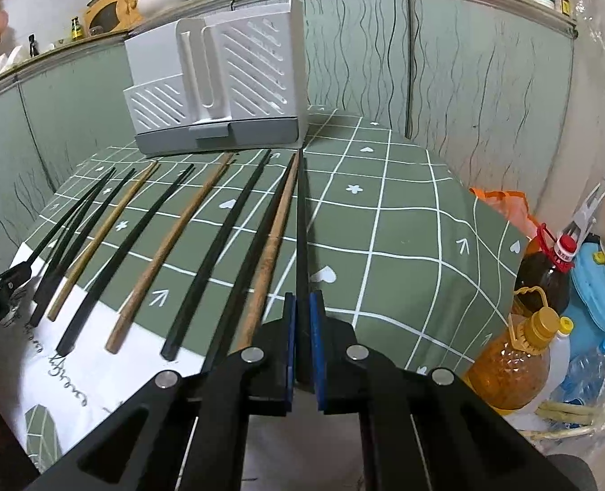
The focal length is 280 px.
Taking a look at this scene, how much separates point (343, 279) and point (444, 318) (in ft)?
0.240

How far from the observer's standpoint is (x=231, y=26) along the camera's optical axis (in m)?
0.213

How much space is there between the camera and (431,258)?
0.555 feet

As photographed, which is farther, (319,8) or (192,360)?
(319,8)

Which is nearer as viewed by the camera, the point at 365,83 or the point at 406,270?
the point at 406,270

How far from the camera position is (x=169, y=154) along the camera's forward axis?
335 mm

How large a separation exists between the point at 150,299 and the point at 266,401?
131 millimetres

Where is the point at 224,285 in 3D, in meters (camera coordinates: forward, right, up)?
(0.166, -0.049, -0.025)

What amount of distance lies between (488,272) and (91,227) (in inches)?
14.91

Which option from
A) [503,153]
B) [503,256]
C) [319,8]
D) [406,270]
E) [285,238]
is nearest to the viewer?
[406,270]

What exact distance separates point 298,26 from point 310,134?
0.150 meters

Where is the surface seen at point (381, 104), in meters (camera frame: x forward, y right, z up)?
(0.590, 0.193, 0.344)

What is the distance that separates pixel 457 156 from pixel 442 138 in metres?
0.063

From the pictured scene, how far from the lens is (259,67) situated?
0.813 feet

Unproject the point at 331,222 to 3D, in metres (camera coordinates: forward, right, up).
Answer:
(0.206, 0.022, 0.017)

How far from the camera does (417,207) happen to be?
0.675 ft

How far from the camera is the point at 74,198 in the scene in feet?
0.930

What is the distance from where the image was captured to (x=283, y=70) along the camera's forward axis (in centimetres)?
24.7

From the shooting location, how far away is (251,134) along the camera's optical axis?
0.303m

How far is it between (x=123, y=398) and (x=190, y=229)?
0.457 ft

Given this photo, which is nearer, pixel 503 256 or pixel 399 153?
pixel 503 256

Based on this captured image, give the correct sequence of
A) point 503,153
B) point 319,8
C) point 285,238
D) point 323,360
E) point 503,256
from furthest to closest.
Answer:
point 503,153, point 319,8, point 503,256, point 285,238, point 323,360

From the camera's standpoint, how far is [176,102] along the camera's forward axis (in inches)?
11.15
